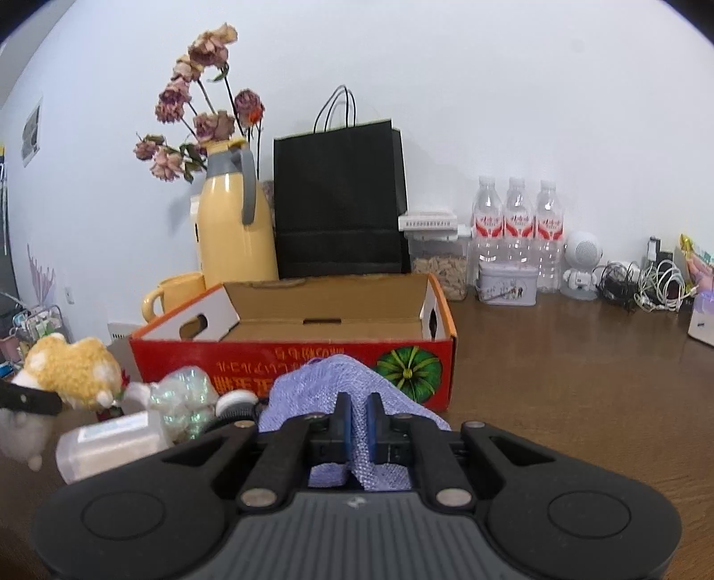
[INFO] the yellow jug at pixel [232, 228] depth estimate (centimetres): 50.6
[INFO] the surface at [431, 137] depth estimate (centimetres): 59.0
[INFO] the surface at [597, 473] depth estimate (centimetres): 5.3
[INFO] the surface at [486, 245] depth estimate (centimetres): 58.7
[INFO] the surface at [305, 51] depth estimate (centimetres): 57.4
